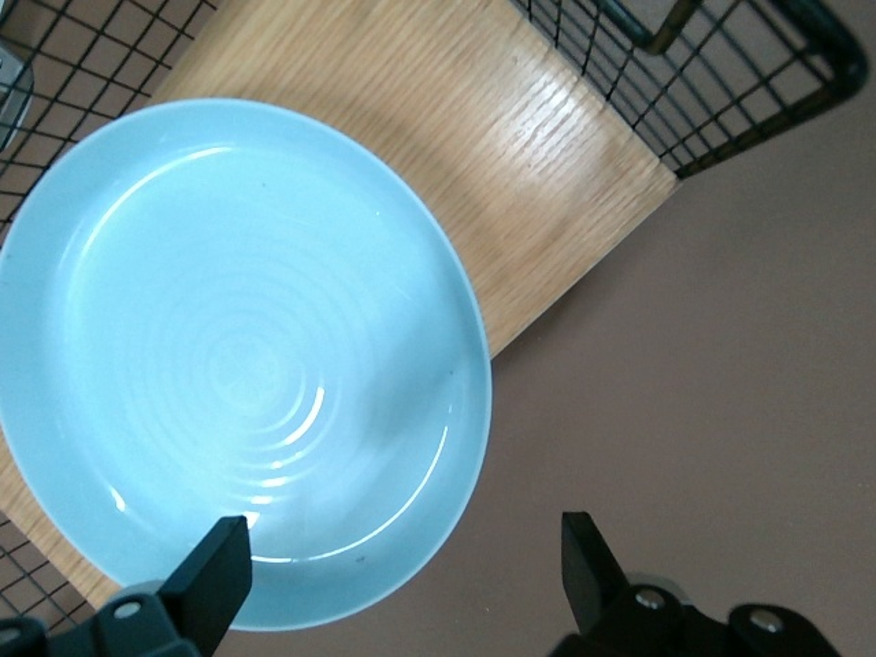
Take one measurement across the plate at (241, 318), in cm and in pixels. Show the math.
Real size ≈ 17.9 cm
Edges: (245, 101), (245, 628)
Size in pixels = 628 − 101 = 527 px
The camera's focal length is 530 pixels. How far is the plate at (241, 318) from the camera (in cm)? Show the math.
Depth = focal length × real size / size in pixels = 530 × 17.9 / 527 = 18.0 cm
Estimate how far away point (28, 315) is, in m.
0.184
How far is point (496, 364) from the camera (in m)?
0.346
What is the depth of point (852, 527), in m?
0.325
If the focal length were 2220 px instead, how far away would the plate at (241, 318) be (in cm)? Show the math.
Depth = focal length × real size / size in pixels = 2220 × 17.9 / 527 = 75.4 cm
